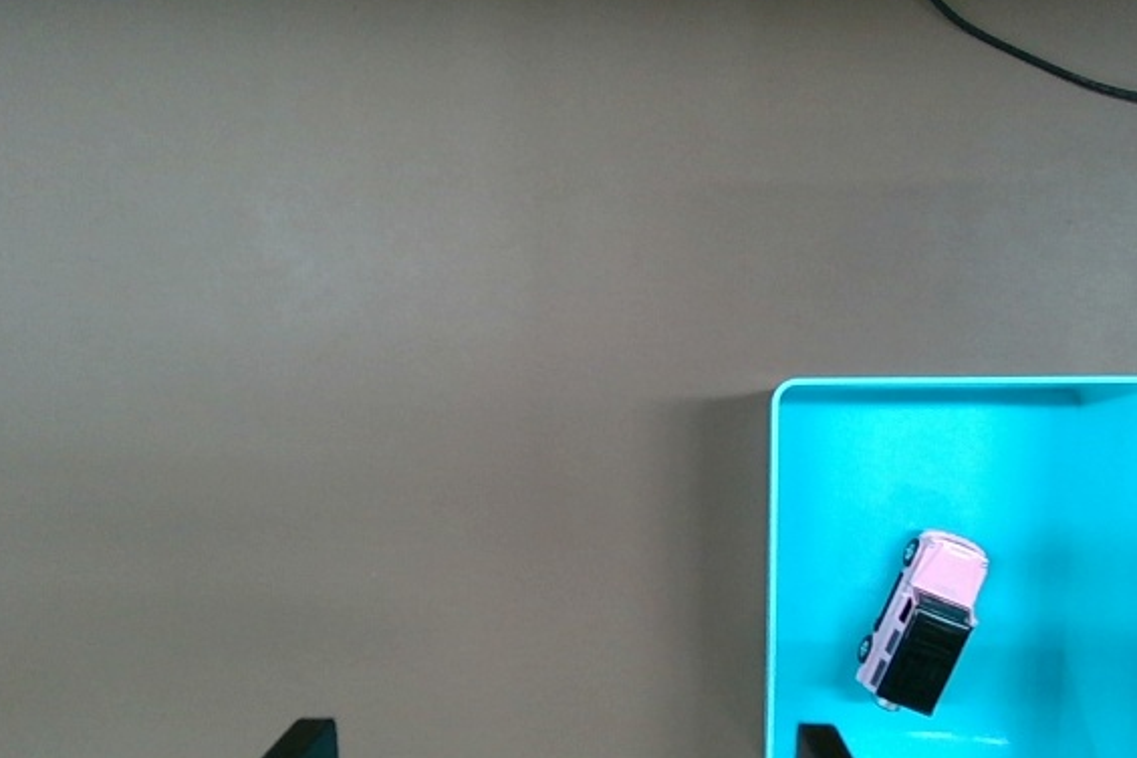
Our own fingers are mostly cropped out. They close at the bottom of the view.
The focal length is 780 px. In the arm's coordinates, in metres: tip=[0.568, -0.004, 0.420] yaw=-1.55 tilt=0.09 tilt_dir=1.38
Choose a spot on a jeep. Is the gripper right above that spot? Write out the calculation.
Jeep: at (924, 619)
Spot straight below the gripper: (654, 481)
Gap right in the image: about 0.183 m
Gap up in the image: about -0.090 m
Image right, in the arm's axes = (cos(yaw), sin(yaw)) = (cos(-1.55), sin(-1.55)) = (0.021, -1.000)
Image up, in the arm's axes = (-sin(yaw), cos(yaw)) = (1.000, 0.021)
Move = gap right * image right + gap up * image up = 0.183 * (0.021, -1.000) + (-0.090) * (1.000, 0.021) = (-0.086, -0.185) m
Goal = tip + move = (0.568, -0.004) + (-0.086, -0.185) = (0.482, -0.189) m
Length of the move = sqrt((-0.086)^2 + (-0.185)^2) = 0.204 m
Lined up (within 0.02 m)? 0.204 >= 0.02, so no
